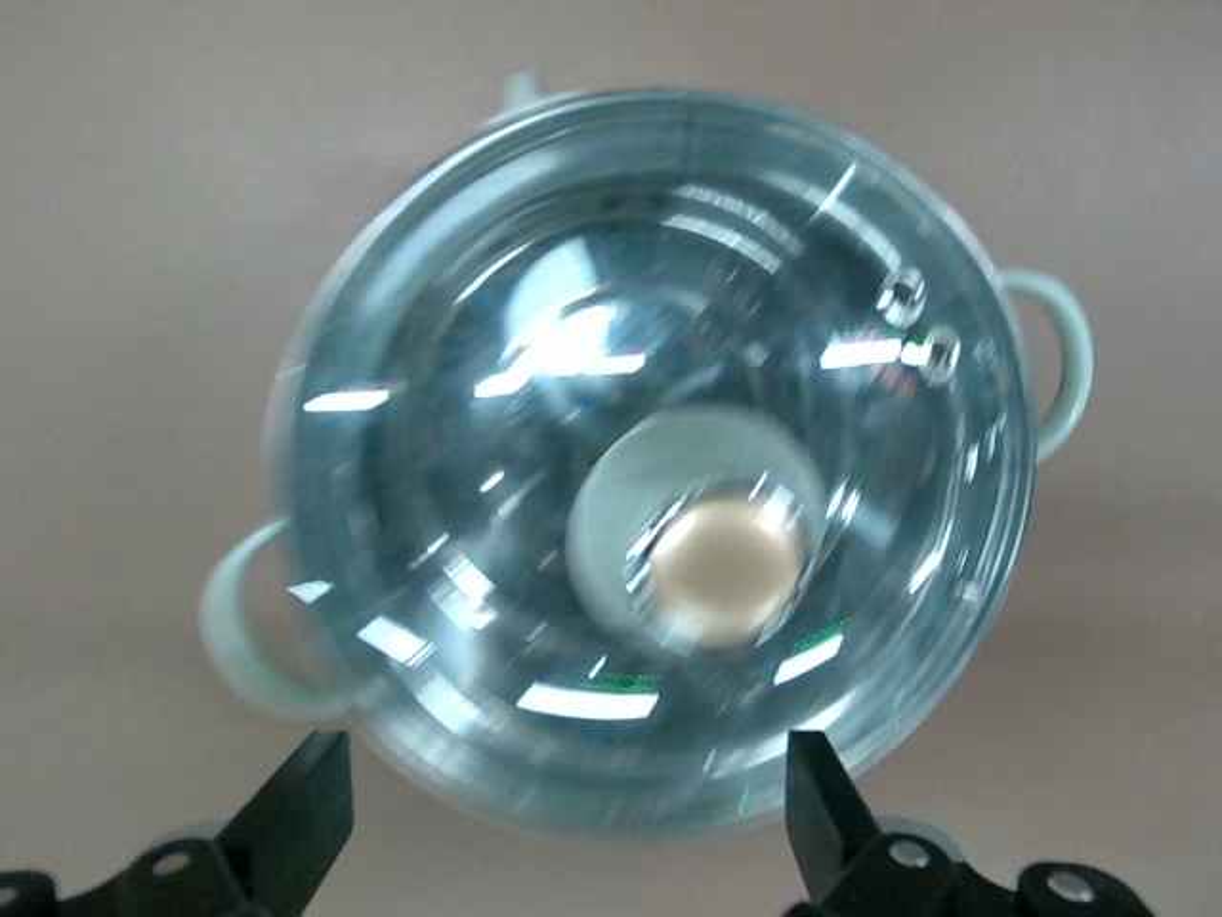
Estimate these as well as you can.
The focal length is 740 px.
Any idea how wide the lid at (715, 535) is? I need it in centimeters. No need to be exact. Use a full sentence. The span of the lid at (715, 535) from edge to edge is 24 centimeters.
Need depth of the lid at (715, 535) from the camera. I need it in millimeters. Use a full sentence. The distance from the camera to the lid at (715, 535) is 179 millimeters.
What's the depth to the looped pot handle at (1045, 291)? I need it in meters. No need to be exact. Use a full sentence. Measured from the camera, the looped pot handle at (1045, 291) is 0.26 meters away.
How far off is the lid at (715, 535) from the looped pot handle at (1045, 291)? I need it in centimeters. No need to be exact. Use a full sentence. Measured in 3D, the distance from the looped pot handle at (1045, 291) to the lid at (715, 535) is 17 centimeters.
